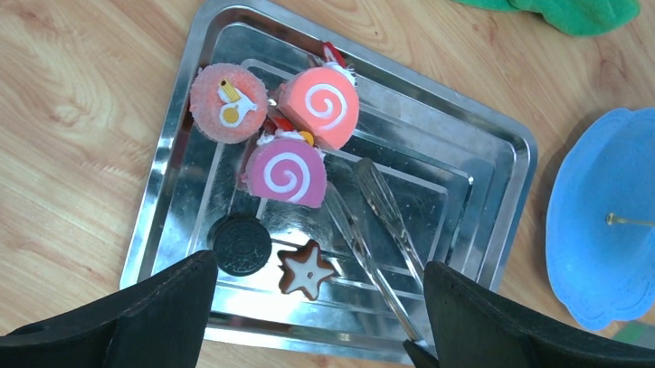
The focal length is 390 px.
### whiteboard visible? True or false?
false

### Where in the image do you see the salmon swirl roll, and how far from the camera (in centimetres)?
(321, 104), 28.2cm

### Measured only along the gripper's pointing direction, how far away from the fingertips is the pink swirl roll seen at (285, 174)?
approximately 12.2cm

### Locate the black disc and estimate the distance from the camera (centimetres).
(242, 245), 30.2cm

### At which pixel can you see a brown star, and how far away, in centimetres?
(306, 271), 32.5cm

